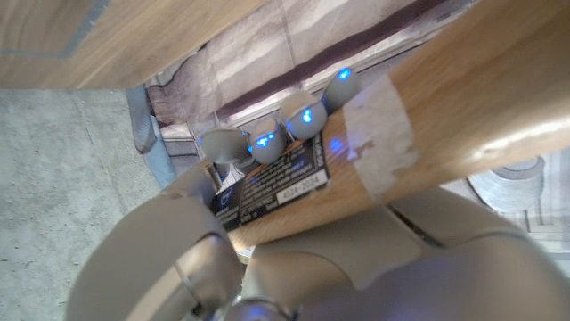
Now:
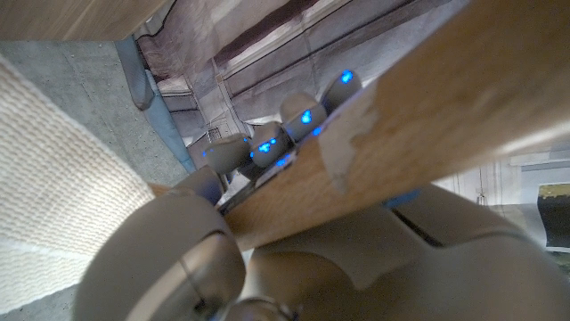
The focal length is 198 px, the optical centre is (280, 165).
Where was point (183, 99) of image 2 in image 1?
[184, 144]
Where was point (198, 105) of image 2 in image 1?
[197, 151]
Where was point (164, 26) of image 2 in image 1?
[173, 79]
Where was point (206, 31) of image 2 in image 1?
[210, 88]
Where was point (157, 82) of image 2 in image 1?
[160, 127]
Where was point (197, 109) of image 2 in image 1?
[196, 154]
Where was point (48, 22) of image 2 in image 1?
[64, 75]
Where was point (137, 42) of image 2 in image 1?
[147, 91]
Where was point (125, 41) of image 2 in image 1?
[136, 89]
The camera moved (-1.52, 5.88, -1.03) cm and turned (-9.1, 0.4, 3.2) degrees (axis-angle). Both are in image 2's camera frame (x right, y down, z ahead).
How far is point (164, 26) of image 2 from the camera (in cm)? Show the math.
In image 1: (173, 79)
Lens distortion: small, but non-square pixels can throw off triangulation
Depth ≈ 66.2 cm
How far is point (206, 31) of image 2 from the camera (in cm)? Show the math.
In image 1: (210, 88)
Lens distortion: small, but non-square pixels can throw off triangulation
Depth ≈ 57.7 cm
